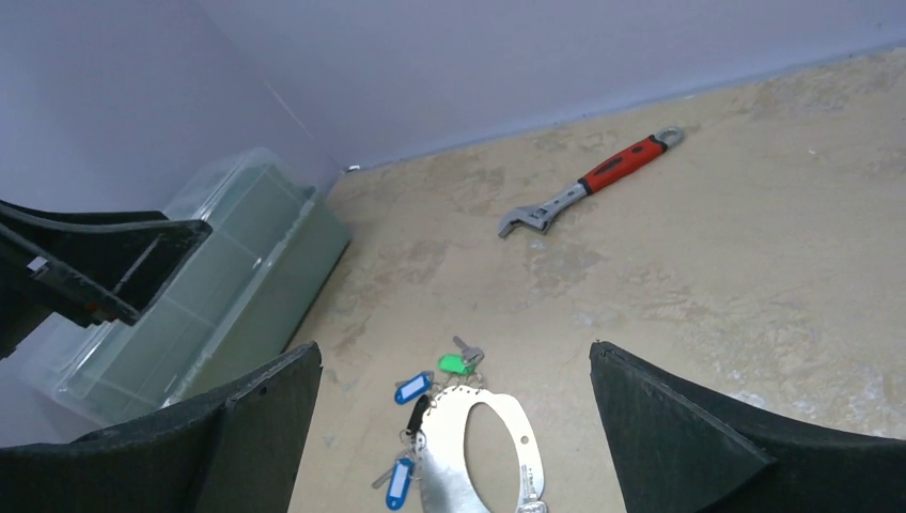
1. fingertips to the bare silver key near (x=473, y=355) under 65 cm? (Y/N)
Y
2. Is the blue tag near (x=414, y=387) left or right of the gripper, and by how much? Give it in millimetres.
52 mm to the left
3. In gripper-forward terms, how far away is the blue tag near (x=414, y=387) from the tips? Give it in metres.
0.176 m
